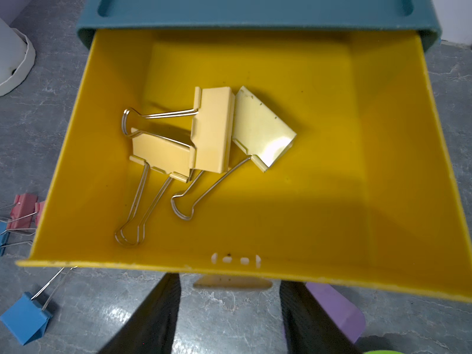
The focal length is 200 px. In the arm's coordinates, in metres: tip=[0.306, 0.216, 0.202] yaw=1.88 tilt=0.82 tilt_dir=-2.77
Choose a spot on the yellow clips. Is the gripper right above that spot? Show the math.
Yellow clips: pixel (213, 129)
Where the gripper would land: (237, 262)
Gap right in the image ≈ -0.010 m
Gap up in the image ≈ 0.083 m
Image right, in the arm's axes = (cos(yaw), sin(yaw)) = (cos(1.88), sin(1.88)) = (-0.304, 0.953)
Image up, in the arm's axes = (-sin(yaw), cos(yaw)) = (-0.953, -0.304)
Move = gap right * image right + gap up * image up = -0.010 * (-0.304, 0.953) + 0.083 * (-0.953, -0.304) = (-0.076, -0.035) m
Target = tip + move = (0.306, 0.216) + (-0.076, -0.035) = (0.230, 0.181) m
Distance to move = sqrt((-0.076)^2 + (-0.035)^2) = 0.084 m
Lined up (within 0.02 m)? 0.084 >= 0.02, so no
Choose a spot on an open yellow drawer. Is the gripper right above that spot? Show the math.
Open yellow drawer: pixel (403, 153)
Where the gripper would land: (237, 262)
Gap right in the image ≈ 0.095 m
Gap up in the image ≈ 0.061 m
Image right, in the arm's axes = (cos(yaw), sin(yaw)) = (cos(1.88), sin(1.88)) = (-0.304, 0.953)
Image up, in the arm's axes = (-sin(yaw), cos(yaw)) = (-0.953, -0.304)
Move = gap right * image right + gap up * image up = 0.095 * (-0.304, 0.953) + 0.061 * (-0.953, -0.304) = (-0.087, 0.072) m
Target = tip + move = (0.306, 0.216) + (-0.087, 0.072) = (0.219, 0.288) m
Distance to move = sqrt((-0.087)^2 + 0.072^2) = 0.113 m
Lined up (within 0.02 m)? 0.113 >= 0.02, so no
